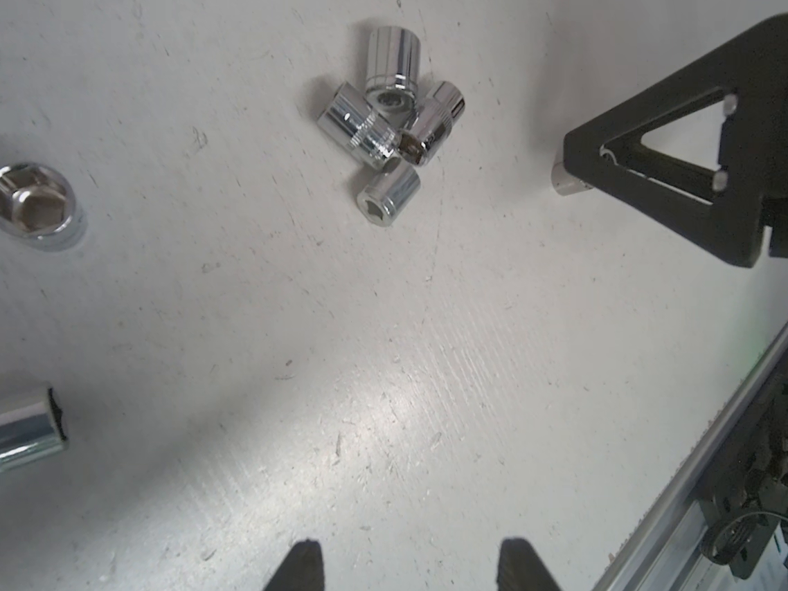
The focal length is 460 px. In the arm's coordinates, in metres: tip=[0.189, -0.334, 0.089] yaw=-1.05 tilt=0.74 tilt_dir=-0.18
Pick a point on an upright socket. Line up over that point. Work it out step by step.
Upright socket: at (35, 204)
Going straight down, the gripper lands at: (271, 454)
Offset right in the picture: about -0.063 m
Offset up in the picture: about 0.066 m
Picture right, in the arm's axes = (cos(yaw), sin(yaw)) = (cos(-1.05), sin(-1.05)) = (0.498, -0.867)
Picture up, in the arm's axes = (-sin(yaw), cos(yaw)) = (0.867, 0.498)
Move = offset right * picture right + offset up * picture up = -0.063 * (0.498, -0.867) + 0.066 * (0.867, 0.498) = (0.026, 0.087) m
Goal = tip + move = (0.189, -0.334) + (0.026, 0.087) = (0.215, -0.247) m
Length of the move = sqrt(0.026^2 + 0.087^2) = 0.091 m
Lined up to begin with (within 0.02 m)? 0.091 >= 0.02, so no
